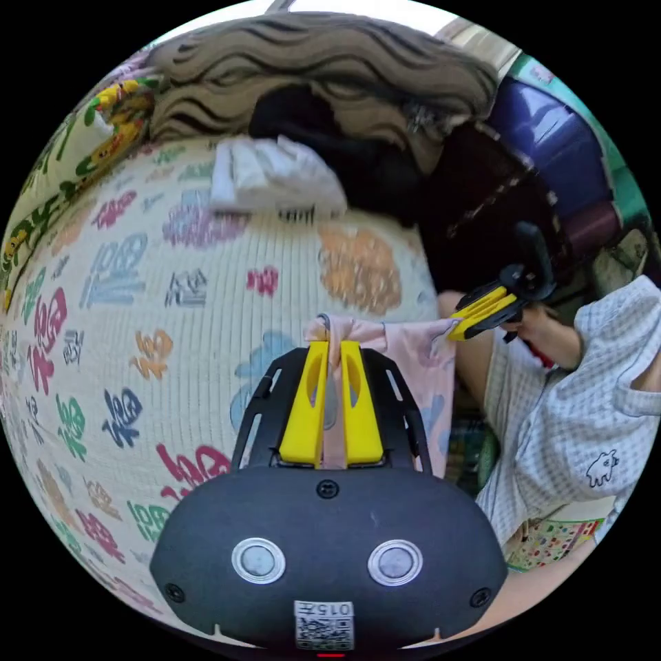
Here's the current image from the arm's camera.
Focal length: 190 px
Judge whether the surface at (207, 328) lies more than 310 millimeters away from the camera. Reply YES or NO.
NO
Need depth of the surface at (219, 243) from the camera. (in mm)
230 millimeters
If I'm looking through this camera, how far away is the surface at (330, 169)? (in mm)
259 millimeters
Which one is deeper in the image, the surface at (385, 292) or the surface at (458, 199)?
the surface at (458, 199)
